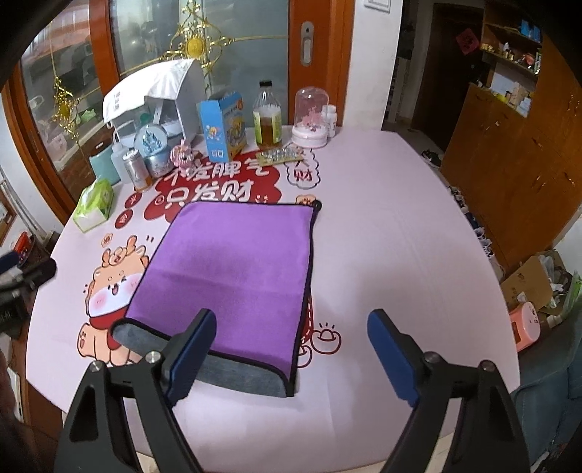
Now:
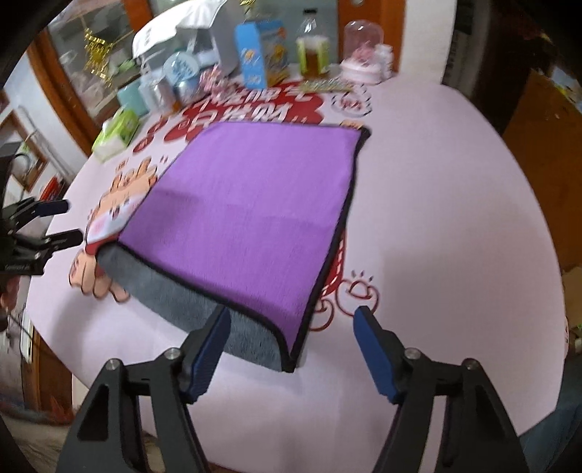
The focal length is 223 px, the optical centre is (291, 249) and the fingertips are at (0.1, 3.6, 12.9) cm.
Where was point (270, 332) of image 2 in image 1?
[274, 372]
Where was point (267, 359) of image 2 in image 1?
[275, 390]
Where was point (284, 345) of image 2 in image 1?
[285, 379]
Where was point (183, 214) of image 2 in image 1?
[182, 292]
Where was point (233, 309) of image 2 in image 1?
[245, 363]
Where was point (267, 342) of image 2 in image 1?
[273, 379]
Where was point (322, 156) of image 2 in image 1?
[285, 236]
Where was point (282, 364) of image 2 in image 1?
[286, 391]
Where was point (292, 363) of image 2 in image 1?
[292, 390]
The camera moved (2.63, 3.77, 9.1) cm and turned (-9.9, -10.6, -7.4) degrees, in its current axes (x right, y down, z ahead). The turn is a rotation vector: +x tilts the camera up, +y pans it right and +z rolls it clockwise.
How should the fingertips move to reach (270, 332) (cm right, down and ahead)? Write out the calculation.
In image 1: (274, 372)
Lens distortion: too large to triangulate
Estimated depth ≈ 16.7 cm
Right of the camera ≈ -1.7 cm
Down from the camera ≈ 6.5 cm
From the fingertips = (right, down, depth) - fingertips = (-1.7, 6.5, 16.7) - (0.1, 3.6, 12.9) = (-1.8, 2.9, 3.8) cm
Between the fingers? no
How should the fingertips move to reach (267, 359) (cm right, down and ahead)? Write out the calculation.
In image 1: (275, 390)
Lens distortion: too large to triangulate
Estimated depth ≈ 16.5 cm
Right of the camera ≈ -2.0 cm
Down from the camera ≈ 8.9 cm
From the fingertips = (right, down, depth) - fingertips = (-2.0, 8.9, 16.5) - (0.1, 3.6, 12.9) = (-2.1, 5.3, 3.6) cm
Between the fingers? no
